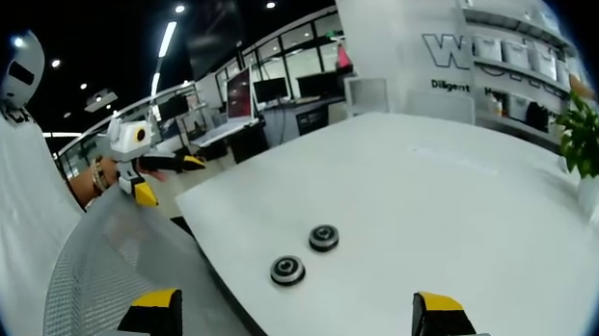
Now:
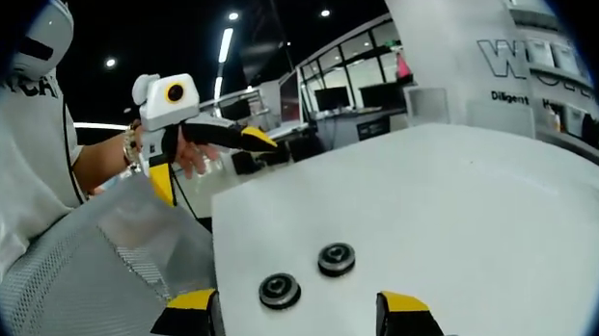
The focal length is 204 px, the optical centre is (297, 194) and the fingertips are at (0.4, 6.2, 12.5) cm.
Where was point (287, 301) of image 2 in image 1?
[297, 277]
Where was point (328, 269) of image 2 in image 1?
[319, 246]
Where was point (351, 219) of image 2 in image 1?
[324, 205]
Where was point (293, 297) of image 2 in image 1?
[301, 273]
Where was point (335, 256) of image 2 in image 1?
[323, 235]
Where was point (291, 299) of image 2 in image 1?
[300, 276]
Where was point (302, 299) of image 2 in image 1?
[307, 275]
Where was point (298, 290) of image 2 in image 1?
[303, 267]
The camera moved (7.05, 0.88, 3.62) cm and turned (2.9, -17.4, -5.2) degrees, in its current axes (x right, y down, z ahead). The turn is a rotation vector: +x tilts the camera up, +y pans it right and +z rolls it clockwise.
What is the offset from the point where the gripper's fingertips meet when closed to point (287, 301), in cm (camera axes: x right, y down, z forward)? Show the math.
Same point in image 1: (297, 277)
Lens distortion: small
Without the rotation = (297, 277) rotated by (-2.9, 17.4, 5.2) degrees = (353, 296)
Disparity in x = 353 - 287 = 66 px
Pixels from centre = 353 - 297 = 56 px
Depth = (focal length · move right - pixels from centre · move ahead) / disparity = (204 · 7.05 - 56 · 3.62) / 66 = (1438.2 - 202.72) / 66 = 1235.48 / 66 = 18.7 cm
Right of the camera ≈ -1.0 cm
Down from the camera ≈ 10.8 cm
From the fingertips = (right, down, depth) - fingertips = (-1.0, 10.8, 18.7) - (0.4, 6.2, 12.5) = (-1.4, 4.6, 6.2) cm
Between the fingers? no
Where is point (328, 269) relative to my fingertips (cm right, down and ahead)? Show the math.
Same point in image 1: (319, 246)
Lens distortion: small
Without the rotation = (319, 246) rotated by (-2.9, 17.4, 5.2) degrees = (381, 267)
Disparity in x = 381 - 328 = 53 px
Pixels from centre = 381 - 297 = 84 px
Depth = (focal length · move right - pixels from centre · move ahead) / disparity = (204 · 7.05 - 84 · 3.62) / 53 = (1438.2 - 304.08) / 53 = 1134.12 / 53 = 21.4 cm
Right of the camera ≈ 3.5 cm
Down from the camera ≈ 8.3 cm
From the fingertips = (right, down, depth) - fingertips = (3.5, 8.3, 21.4) - (0.4, 6.2, 12.5) = (3.1, 2.1, 8.9) cm
Between the fingers? no
